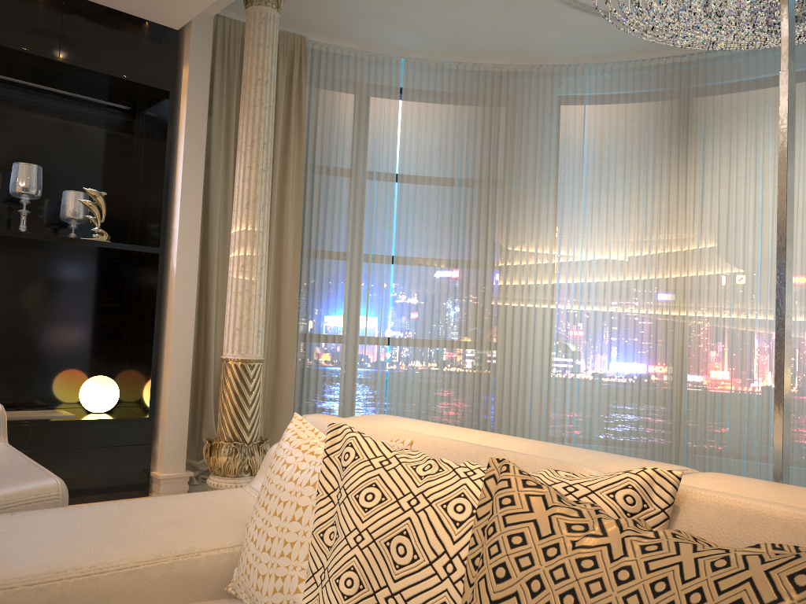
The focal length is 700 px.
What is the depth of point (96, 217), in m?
3.810
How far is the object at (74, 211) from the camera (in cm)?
402.8
